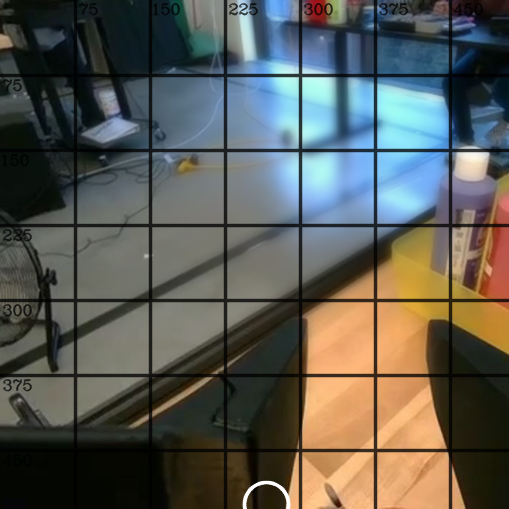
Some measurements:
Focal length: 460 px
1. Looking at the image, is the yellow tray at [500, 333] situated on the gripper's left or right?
right
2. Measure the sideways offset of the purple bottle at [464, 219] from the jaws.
right 11.2 cm
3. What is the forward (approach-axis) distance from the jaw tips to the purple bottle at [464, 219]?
approximately 29.3 cm
